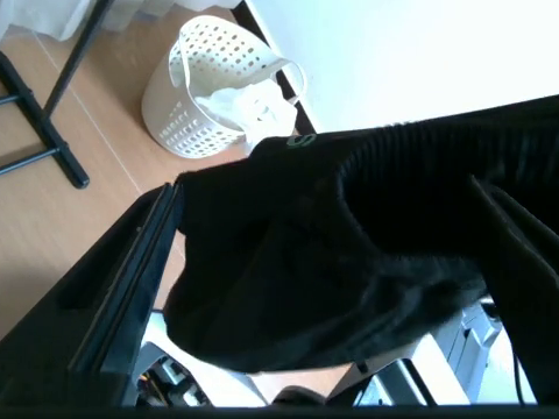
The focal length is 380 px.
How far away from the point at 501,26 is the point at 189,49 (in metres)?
0.956

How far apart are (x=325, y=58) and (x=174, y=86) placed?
2.176 ft

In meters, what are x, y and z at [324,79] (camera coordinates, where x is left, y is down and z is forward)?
(-0.181, -0.521, 1.520)

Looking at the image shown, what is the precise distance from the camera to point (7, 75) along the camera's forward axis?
1.040 meters

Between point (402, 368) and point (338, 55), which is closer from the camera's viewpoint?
point (402, 368)

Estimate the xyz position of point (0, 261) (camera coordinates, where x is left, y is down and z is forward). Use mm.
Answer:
(679, 126, 942)

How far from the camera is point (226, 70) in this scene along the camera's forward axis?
1.308 m

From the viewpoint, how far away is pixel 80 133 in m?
1.153

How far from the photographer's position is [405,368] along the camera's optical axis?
39.3 centimetres

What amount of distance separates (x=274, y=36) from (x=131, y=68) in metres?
0.598

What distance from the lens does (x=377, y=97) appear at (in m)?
1.416

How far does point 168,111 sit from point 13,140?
0.413m

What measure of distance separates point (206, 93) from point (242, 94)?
0.754ft

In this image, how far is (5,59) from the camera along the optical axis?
1046 millimetres

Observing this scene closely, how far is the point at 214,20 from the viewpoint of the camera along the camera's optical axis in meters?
1.136

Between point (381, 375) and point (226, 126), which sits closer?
point (381, 375)

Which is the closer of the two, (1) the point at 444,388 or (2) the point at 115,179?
(1) the point at 444,388

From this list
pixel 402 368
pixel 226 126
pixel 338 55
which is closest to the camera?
pixel 402 368

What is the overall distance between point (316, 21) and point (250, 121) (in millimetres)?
607

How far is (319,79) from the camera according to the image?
5.023 feet

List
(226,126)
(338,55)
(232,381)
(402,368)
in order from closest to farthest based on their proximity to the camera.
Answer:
(402,368) < (232,381) < (226,126) < (338,55)

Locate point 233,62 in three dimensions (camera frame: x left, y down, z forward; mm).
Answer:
(154, -498, 1290)

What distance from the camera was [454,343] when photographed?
0.465 metres
